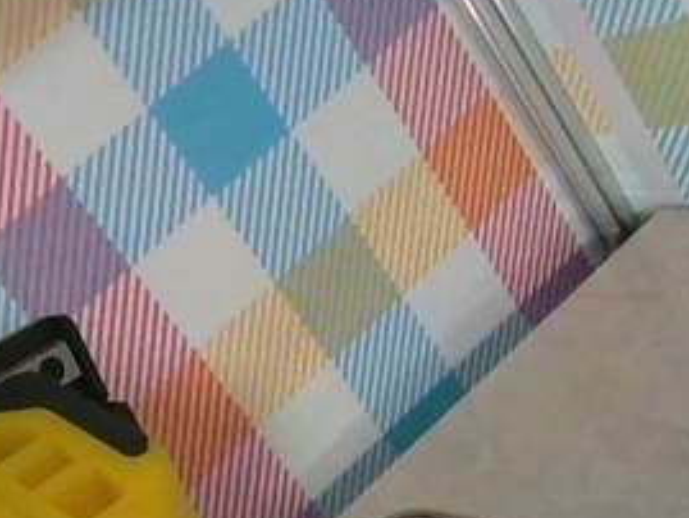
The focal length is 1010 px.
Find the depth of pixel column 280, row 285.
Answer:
841 millimeters
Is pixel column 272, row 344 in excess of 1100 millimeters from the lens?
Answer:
nope
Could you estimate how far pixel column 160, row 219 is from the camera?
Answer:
789 millimeters
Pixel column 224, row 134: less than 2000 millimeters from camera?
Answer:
yep
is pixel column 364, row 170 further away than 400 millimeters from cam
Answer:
yep
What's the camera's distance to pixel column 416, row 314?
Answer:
907 millimeters
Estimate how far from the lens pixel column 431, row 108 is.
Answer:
906 millimeters
